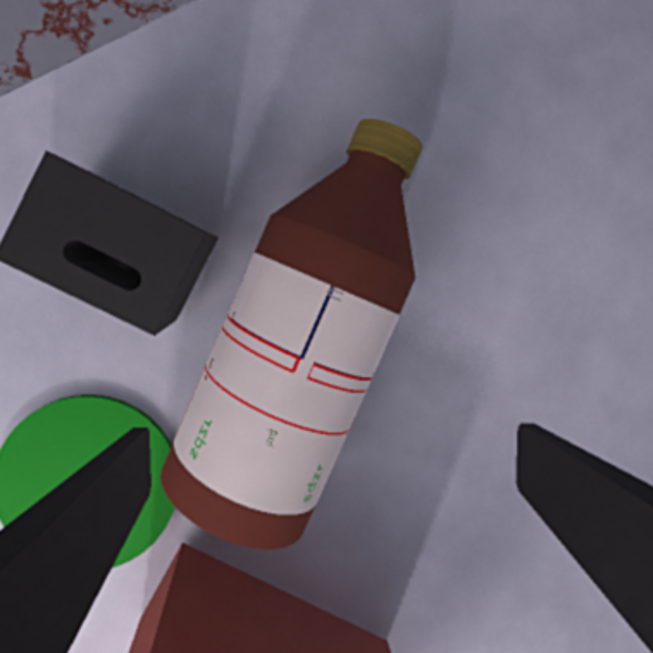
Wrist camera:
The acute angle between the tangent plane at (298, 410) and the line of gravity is 82°.
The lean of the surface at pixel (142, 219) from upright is 90°.
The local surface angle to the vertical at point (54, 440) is 90°.
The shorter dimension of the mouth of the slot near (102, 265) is 10 millimetres.
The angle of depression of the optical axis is 79°.
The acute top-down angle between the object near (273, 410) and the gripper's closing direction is 66°.
